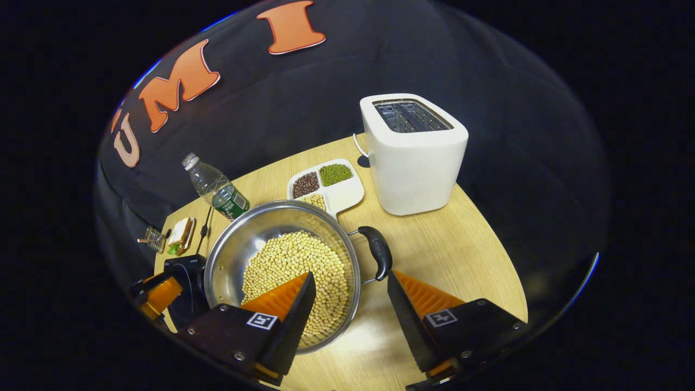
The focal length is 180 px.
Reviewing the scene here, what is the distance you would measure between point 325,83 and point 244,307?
54.8 cm

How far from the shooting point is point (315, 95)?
41.3cm

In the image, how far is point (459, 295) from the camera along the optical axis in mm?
161

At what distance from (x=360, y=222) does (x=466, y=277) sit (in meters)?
0.197

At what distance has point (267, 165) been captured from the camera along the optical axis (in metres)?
0.511

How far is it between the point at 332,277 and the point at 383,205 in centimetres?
14.7

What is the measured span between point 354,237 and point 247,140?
49.2 centimetres

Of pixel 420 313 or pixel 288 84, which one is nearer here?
pixel 420 313

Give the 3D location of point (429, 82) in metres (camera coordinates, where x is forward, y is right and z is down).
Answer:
(0.390, 0.262, -0.428)

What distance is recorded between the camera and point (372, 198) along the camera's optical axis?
31.4 cm

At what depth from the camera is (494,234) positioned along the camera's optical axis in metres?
0.199

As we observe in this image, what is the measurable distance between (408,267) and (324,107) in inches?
19.86

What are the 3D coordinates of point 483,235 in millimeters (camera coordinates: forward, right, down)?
(206, 212, 64)

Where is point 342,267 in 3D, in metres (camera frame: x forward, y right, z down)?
(0.236, -0.008, 0.112)

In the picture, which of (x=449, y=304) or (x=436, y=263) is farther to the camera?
(x=436, y=263)

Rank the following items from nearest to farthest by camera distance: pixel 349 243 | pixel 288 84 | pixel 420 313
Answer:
pixel 420 313 → pixel 349 243 → pixel 288 84

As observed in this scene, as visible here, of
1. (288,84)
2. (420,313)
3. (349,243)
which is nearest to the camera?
(420,313)

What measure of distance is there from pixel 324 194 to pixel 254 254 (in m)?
0.192

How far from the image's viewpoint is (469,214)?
238 mm

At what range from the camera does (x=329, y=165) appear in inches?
15.67

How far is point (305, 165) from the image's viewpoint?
1.469ft

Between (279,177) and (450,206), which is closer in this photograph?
(450,206)

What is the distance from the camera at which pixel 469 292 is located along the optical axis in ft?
0.515
